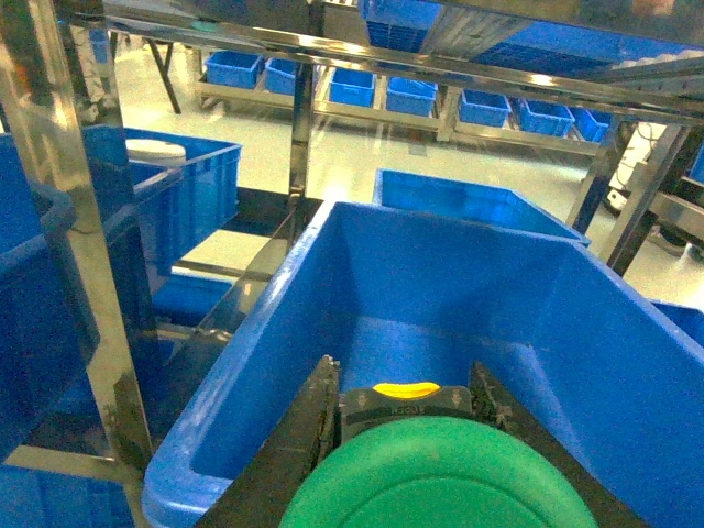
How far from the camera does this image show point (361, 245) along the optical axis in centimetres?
62.3

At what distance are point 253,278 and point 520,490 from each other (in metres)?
0.66

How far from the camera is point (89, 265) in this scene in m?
0.27

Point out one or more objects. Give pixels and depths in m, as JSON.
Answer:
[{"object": "green button", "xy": [440, 484], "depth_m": 0.062}]

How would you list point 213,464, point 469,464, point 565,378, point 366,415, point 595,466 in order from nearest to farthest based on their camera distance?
point 469,464
point 366,415
point 213,464
point 595,466
point 565,378

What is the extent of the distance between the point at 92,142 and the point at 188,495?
185 mm

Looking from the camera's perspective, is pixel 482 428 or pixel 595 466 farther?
pixel 595 466

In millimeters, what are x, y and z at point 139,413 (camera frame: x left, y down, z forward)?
(175, 109, 353)

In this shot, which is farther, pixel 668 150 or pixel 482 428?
pixel 668 150

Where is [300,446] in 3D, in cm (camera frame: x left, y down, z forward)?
(0.9, 2.7, 7.0)

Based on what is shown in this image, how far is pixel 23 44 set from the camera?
198mm

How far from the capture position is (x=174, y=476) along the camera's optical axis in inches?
7.13

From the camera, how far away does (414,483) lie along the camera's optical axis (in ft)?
0.20

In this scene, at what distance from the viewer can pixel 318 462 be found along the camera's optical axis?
73 mm

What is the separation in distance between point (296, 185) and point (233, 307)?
0.49m

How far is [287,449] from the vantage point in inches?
2.72

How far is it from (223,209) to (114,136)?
29.09 inches

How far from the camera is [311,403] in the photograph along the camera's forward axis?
0.08 meters
